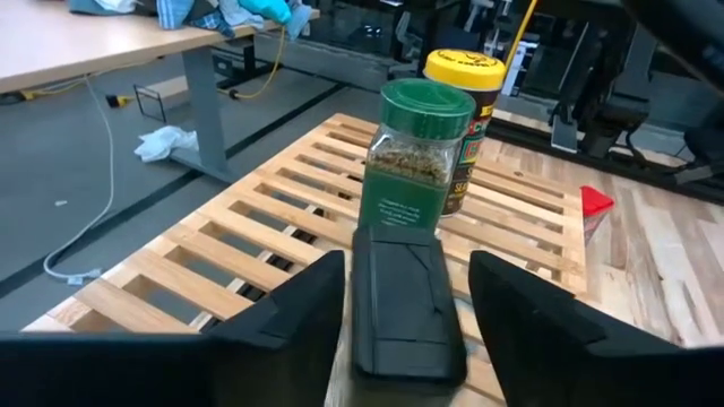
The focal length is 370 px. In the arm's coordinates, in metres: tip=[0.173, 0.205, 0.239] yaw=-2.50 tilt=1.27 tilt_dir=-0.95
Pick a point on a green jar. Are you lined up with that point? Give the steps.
Green jar: pixel (413, 158)
Where the gripper would land if it went straight down: (374, 401)
Offset right in the image ~ 0.013 m
Offset up in the image ~ 0.075 m
Image right, in the arm's axes = (cos(yaw), sin(yaw)) = (cos(-2.50), sin(-2.50)) = (-0.801, -0.598)
Image up, in the arm's axes = (-sin(yaw), cos(yaw)) = (0.598, -0.801)
Move = offset right * image right + offset up * image up = 0.013 * (-0.801, -0.598) + 0.075 * (0.598, -0.801) = (0.034, -0.068) m
Goal = tip + move = (0.173, 0.205) + (0.034, -0.068) = (0.207, 0.137) m
Length of the move = sqrt(0.034**2 + (-0.068)**2) = 0.076 m
Lined up (within 0.02 m)? 0.076 >= 0.02, so no
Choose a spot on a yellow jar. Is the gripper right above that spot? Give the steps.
Yellow jar: pixel (468, 72)
Where the gripper would land if it went straight down: (374, 401)
Offset right in the image ~ 0.050 m
Offset up in the image ~ 0.145 m
Image right, in the arm's axes = (cos(yaw), sin(yaw)) = (cos(-2.50), sin(-2.50)) = (-0.801, -0.598)
Image up, in the arm's axes = (-sin(yaw), cos(yaw)) = (0.598, -0.801)
Move = offset right * image right + offset up * image up = 0.050 * (-0.801, -0.598) + 0.145 * (0.598, -0.801) = (0.047, -0.146) m
Goal = tip + move = (0.173, 0.205) + (0.047, -0.146) = (0.220, 0.059) m
Length of the move = sqrt(0.047**2 + (-0.146)**2) = 0.153 m
Lined up (within 0.02 m)? 0.153 >= 0.02, so no
